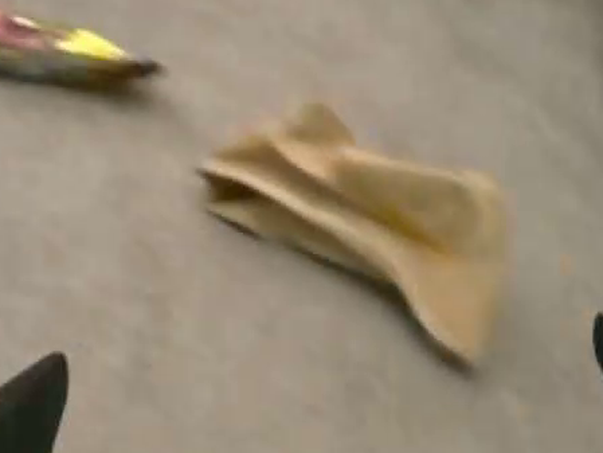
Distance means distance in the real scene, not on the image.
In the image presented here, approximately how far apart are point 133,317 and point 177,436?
6.5 centimetres

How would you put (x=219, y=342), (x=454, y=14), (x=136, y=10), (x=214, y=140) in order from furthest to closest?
(x=454, y=14)
(x=136, y=10)
(x=214, y=140)
(x=219, y=342)

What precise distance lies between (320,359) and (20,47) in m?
0.293

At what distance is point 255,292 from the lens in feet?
1.234

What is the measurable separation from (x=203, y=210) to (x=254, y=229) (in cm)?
3.6

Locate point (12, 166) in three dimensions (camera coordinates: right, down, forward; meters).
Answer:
(-0.181, -0.028, 0.411)

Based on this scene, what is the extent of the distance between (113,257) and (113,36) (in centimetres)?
23.5

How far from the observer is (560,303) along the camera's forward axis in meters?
0.426

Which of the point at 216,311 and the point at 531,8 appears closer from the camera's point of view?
the point at 216,311

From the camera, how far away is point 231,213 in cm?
41.1

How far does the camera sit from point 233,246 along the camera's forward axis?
15.70 inches

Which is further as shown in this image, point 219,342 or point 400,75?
point 400,75

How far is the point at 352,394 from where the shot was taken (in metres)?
0.337

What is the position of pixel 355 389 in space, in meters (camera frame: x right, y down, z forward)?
(0.027, 0.063, 0.341)

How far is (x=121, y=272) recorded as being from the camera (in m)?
0.365

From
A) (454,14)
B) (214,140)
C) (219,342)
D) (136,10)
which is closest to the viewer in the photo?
(219,342)

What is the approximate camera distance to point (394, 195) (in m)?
0.372

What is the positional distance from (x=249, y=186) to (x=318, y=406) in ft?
0.369

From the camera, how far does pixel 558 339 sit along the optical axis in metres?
0.400

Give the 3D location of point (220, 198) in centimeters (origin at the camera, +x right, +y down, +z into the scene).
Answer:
(-5.1, -1.3, 41.9)

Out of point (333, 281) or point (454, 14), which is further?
point (454, 14)

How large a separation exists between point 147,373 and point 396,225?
0.151 meters

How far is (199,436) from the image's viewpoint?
300mm
